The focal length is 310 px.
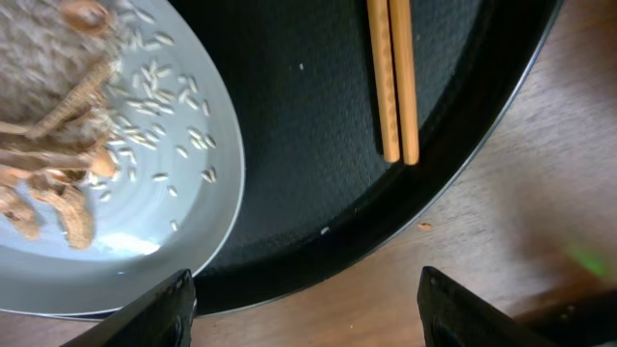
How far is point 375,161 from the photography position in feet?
0.573

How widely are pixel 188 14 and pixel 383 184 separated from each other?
0.129 m

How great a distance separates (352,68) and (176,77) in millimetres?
80

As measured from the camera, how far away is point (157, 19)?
12.4 centimetres

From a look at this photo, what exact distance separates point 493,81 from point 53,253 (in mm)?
251

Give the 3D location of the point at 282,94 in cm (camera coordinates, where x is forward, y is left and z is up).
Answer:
(15.1, 1.3, 3.9)

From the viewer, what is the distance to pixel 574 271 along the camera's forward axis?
245 millimetres

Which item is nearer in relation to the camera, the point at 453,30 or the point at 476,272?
the point at 453,30

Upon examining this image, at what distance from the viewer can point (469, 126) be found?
0.159 meters

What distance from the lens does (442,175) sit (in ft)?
0.550

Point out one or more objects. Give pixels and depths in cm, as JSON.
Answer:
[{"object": "round black serving tray", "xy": [318, 165], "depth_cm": 17.2}]

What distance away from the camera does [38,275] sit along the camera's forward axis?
176mm

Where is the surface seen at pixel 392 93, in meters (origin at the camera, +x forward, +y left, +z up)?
(0.154, -0.041, 0.040)

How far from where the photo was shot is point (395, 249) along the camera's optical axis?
21.1cm

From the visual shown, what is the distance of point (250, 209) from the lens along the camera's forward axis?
18.1cm

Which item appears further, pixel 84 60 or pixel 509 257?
pixel 509 257
